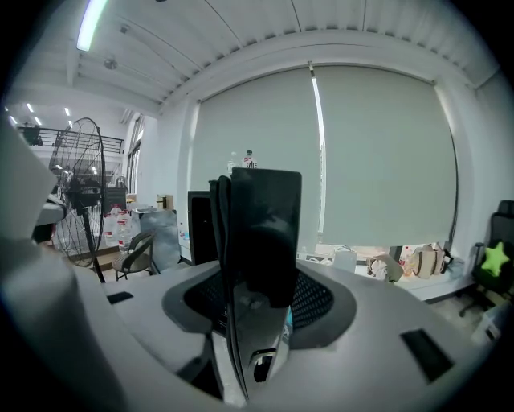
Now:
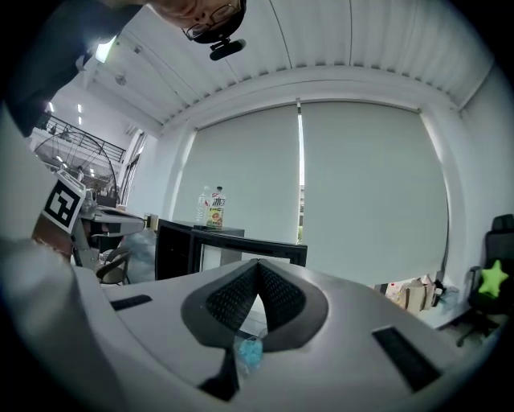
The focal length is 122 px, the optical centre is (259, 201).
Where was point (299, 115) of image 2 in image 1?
[313, 78]
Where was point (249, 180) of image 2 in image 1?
[267, 147]
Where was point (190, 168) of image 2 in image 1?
[200, 142]
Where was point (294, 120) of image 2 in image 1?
[307, 83]
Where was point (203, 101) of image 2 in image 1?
[204, 71]
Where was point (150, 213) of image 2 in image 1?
[164, 194]
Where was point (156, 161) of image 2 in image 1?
[160, 141]
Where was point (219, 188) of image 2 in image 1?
[249, 152]
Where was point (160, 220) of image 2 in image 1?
[188, 193]
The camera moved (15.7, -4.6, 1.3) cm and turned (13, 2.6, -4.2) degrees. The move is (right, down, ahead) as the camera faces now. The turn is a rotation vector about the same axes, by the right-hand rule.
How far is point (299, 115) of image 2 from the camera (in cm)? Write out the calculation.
Match in image 1: (313, 78)
Lens distortion: too large to triangulate
Depth by eye: about 121.6 cm
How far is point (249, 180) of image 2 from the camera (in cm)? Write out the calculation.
Match in image 1: (267, 147)
Lens distortion: small
With the camera's turn undone = (267, 147) rotated by (-13, -2.6, 4.2) degrees = (264, 178)
Parallax in x = 264 - 249 = 15 px
Pixels from centre = 264 - 259 = 5 px
Depth = (focal length * move right - pixels from centre * move ahead) / parallax = (122 * 15.7 - 5 * 1.3) / 15 = (1915.4 - 6.5) / 15 = 1908.9 / 15 = 127.3 cm
